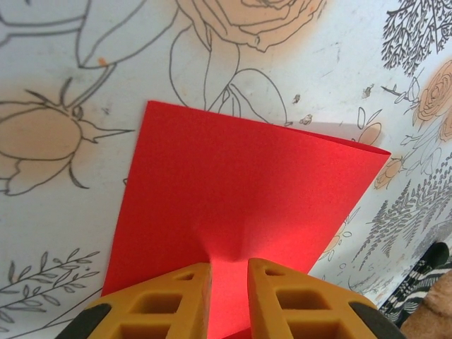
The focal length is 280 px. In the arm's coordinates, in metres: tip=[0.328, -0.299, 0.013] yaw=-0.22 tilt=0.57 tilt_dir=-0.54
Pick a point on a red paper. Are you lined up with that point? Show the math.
Red paper: pixel (224, 190)
Where the gripper would land: (225, 268)
Gap right in the picture ≈ 0.000 m
Gap up in the picture ≈ 0.035 m
Picture right, in the arm's axes = (cos(yaw), sin(yaw)) = (cos(-0.22), sin(-0.22)) = (0.976, -0.218)
Picture up, in the arm's axes = (-sin(yaw), cos(yaw)) = (0.218, 0.976)
Move = gap right * picture right + gap up * picture up = 0.000 * (0.976, -0.218) + 0.035 * (0.218, 0.976) = (0.008, 0.034) m
Goal = tip + move = (0.328, -0.299) + (0.008, 0.034) = (0.336, -0.265) m
Length of the move = sqrt(0.008^2 + 0.034^2) = 0.035 m
Lined up (within 0.02 m)? 0.035 >= 0.02, so no
